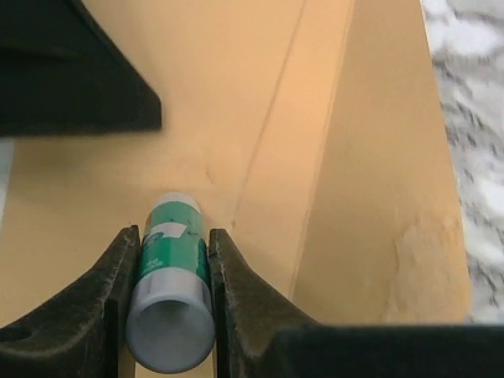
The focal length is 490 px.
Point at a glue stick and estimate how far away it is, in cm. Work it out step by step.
Position in the image: (169, 320)
Endpoints: (135, 282), (207, 282)
Size in the image = 207 - 135 = 72 px
Real size ≈ 1.7 cm
Depth = focal length × real size / size in the image = 490 × 1.7 / 72 = 11.6 cm
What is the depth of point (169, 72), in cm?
17.7
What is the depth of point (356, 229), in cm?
18.0
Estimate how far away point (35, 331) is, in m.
0.076
